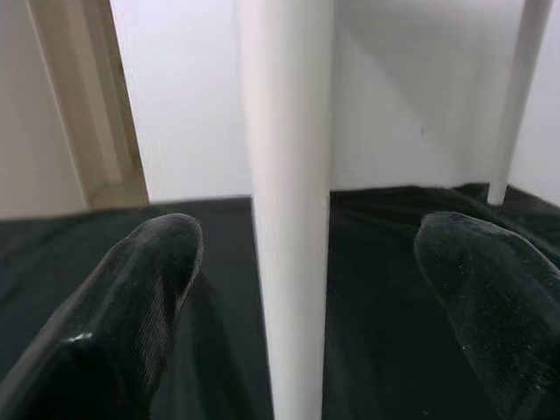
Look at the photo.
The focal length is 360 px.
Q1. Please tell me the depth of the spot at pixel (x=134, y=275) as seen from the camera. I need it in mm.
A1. 66 mm

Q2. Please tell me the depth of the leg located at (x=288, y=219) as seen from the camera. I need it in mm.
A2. 145 mm

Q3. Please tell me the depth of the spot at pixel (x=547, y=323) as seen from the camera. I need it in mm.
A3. 58 mm

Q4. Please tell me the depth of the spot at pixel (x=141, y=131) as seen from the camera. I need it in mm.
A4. 594 mm

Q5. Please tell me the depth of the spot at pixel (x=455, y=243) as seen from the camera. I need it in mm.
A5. 81 mm

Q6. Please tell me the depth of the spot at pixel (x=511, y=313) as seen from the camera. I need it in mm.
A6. 64 mm

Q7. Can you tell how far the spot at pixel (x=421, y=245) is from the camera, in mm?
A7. 96 mm

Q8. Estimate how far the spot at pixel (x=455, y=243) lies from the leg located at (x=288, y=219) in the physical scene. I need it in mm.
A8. 74 mm

